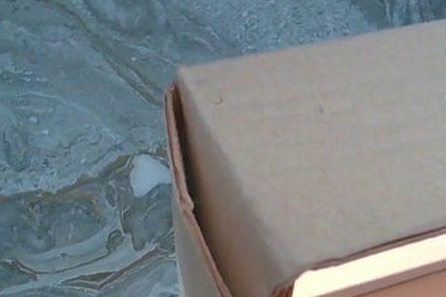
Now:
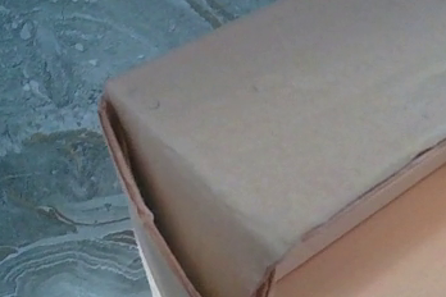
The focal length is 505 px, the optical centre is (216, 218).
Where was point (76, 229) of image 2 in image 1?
[36, 277]
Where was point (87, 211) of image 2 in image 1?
[46, 261]
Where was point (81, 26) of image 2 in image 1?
[34, 102]
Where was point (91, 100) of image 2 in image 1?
[45, 165]
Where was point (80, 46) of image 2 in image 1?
[34, 119]
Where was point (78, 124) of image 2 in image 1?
[35, 186]
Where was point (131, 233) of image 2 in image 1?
[85, 278]
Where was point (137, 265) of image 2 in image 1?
out of view
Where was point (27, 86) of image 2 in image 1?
out of view
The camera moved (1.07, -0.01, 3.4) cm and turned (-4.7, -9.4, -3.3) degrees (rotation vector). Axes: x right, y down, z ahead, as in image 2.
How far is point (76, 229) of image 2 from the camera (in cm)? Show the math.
Match in image 1: (36, 277)
Lens distortion: small
With the camera's turn undone = (36, 277) rotated by (4.7, 9.4, 3.3) degrees = (124, 226)
Shift in x = 124 − 76 = 48 px
Pixels from centre = 124 − 216 = -92 px
Depth = (focal length × move right − pixels from centre × move ahead) / shift = (505 × 1.07 − (-92) × 3.4) / 48 = (540.35 − (-312.8)) / 48 = 853.15 / 48 = 17.8 cm
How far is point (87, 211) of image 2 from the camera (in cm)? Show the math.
Match in image 1: (46, 261)
Lens distortion: small
With the camera's turn undone = (46, 261) rotated by (4.7, 9.4, 3.3) degrees = (134, 211)
Shift in x = 134 − 87 = 47 px
Pixels from centre = 134 − 216 = -82 px
Depth = (focal length × move right − pixels from centre × move ahead) / shift = (505 × 1.07 − (-82) × 3.4) / 47 = (540.35 − (-278.8)) / 47 = 819.15 / 47 = 17.4 cm
